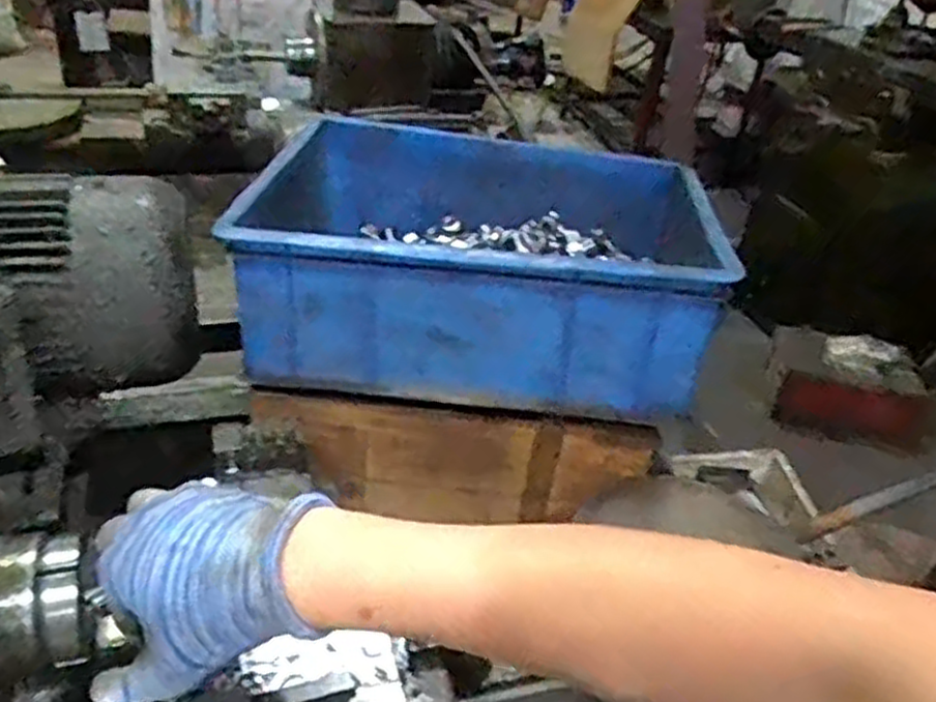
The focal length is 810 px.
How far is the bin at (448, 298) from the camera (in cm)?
74.2
